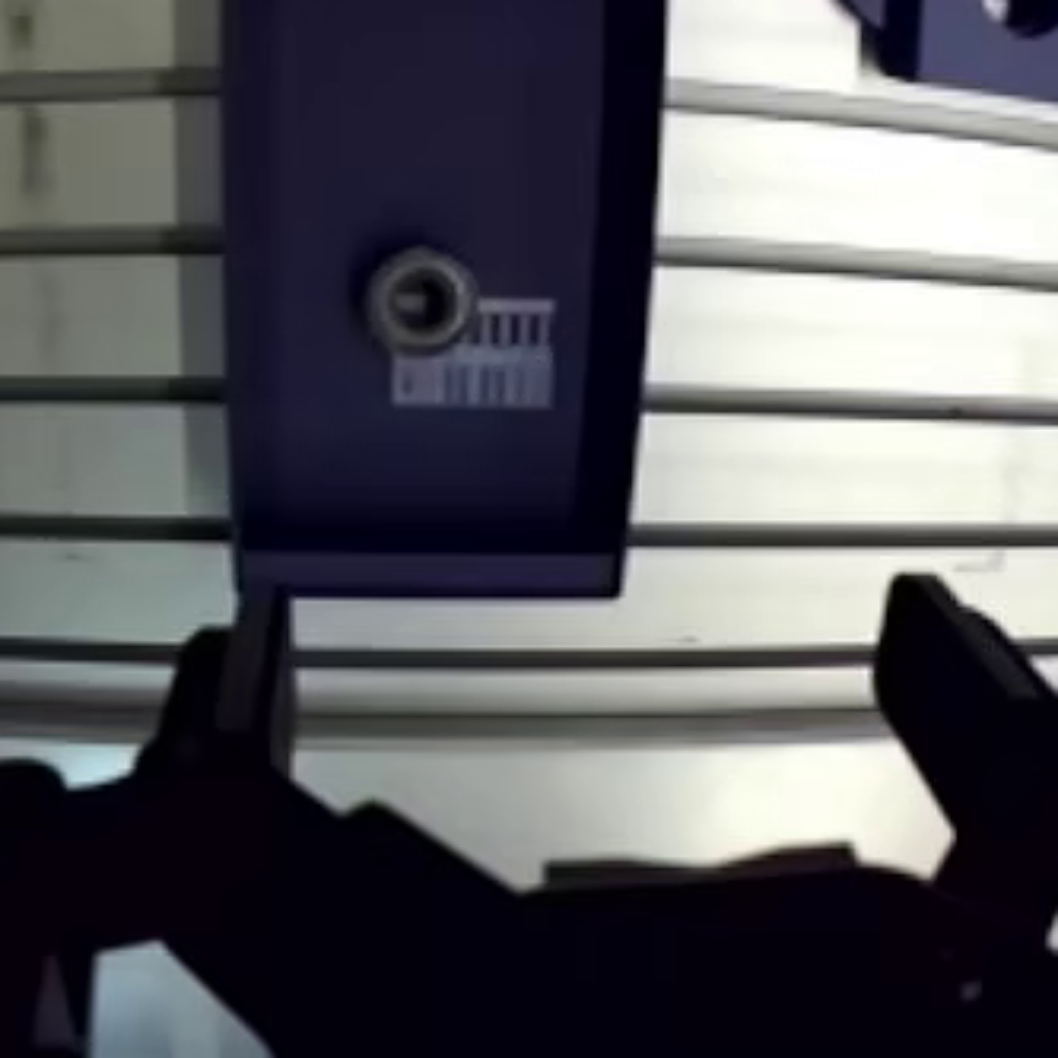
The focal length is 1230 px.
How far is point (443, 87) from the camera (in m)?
0.35
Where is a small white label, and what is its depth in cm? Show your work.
Pixel: (494, 376)
Edge pixels: (473, 319), (473, 408)
Size in pixels = 408 - 319 = 89 px
Real size: about 2.9 cm
Depth = focal length * real size / size in pixels = 1230 * 2.9 / 89 = 40.1 cm
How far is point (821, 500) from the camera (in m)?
0.41
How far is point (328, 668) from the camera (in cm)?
43.7
